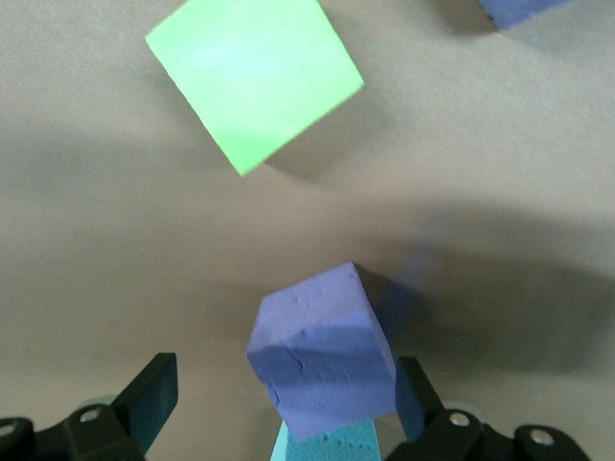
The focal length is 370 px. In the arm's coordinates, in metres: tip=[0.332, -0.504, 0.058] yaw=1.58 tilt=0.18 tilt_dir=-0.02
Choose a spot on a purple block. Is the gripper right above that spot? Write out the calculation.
Purple block: pixel (319, 351)
Spot straight below the gripper: (288, 364)
Gap right in the picture: about 0.014 m
Gap up in the picture: about 0.008 m
Picture right, in the arm's axes = (cos(yaw), sin(yaw)) = (cos(1.58), sin(1.58)) = (-0.009, 1.000)
Picture up, in the arm's axes = (-sin(yaw), cos(yaw)) = (-1.000, -0.009)
Move = gap right * picture right + gap up * picture up = 0.014 * (-0.009, 1.000) + 0.008 * (-1.000, -0.009) = (-0.008, 0.014) m
New position = tip + move = (0.332, -0.504) + (-0.008, 0.014) = (0.324, -0.490) m
Length of the move = sqrt((-0.008)^2 + 0.014^2) = 0.016 m
Lined up (within 0.02 m)? 0.016 < 0.02, so yes
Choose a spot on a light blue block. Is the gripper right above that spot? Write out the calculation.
Light blue block: pixel (353, 442)
Spot straight below the gripper: (288, 364)
Gap right in the picture: about 0.033 m
Gap up in the picture: about -0.068 m
Picture right, in the arm's axes = (cos(yaw), sin(yaw)) = (cos(1.58), sin(1.58)) = (-0.009, 1.000)
Picture up, in the arm's axes = (-sin(yaw), cos(yaw)) = (-1.000, -0.009)
Move = gap right * picture right + gap up * picture up = 0.033 * (-0.009, 1.000) + (-0.068) * (-1.000, -0.009) = (0.068, 0.034) m
New position = tip + move = (0.332, -0.504) + (0.068, 0.034) = (0.400, -0.470) m
Length of the move = sqrt(0.068^2 + 0.034^2) = 0.076 m
Lined up (within 0.02 m)? 0.076 >= 0.02, so no
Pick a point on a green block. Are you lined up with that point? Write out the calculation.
Green block: pixel (261, 67)
Spot straight below the gripper: (288, 364)
Gap right in the picture: about -0.005 m
Gap up in the picture: about 0.127 m
Picture right, in the arm's axes = (cos(yaw), sin(yaw)) = (cos(1.58), sin(1.58)) = (-0.009, 1.000)
Picture up, in the arm's axes = (-sin(yaw), cos(yaw)) = (-1.000, -0.009)
Move = gap right * picture right + gap up * picture up = -0.005 * (-0.009, 1.000) + 0.127 * (-1.000, -0.009) = (-0.127, -0.006) m
New position = tip + move = (0.332, -0.504) + (-0.127, -0.006) = (0.205, -0.510) m
Length of the move = sqrt((-0.127)^2 + (-0.006)^2) = 0.127 m
Lined up (within 0.02 m)? 0.127 >= 0.02, so no
